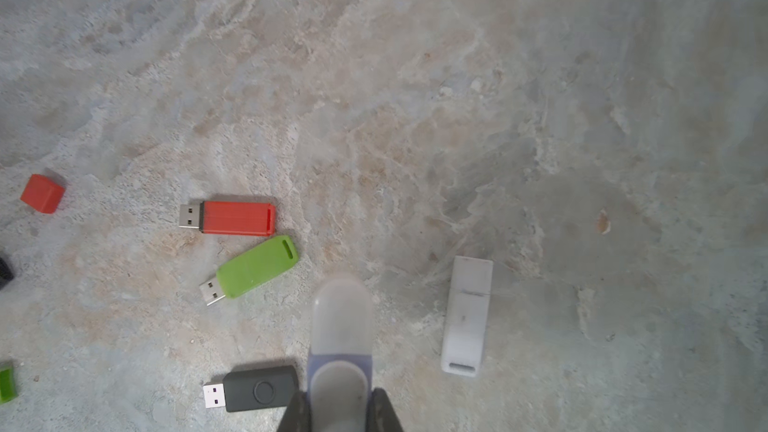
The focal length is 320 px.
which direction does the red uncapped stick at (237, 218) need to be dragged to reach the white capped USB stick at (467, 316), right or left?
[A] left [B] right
B
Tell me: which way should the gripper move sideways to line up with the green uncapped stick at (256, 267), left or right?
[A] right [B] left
B
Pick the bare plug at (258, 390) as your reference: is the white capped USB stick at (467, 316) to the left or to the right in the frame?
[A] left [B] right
B
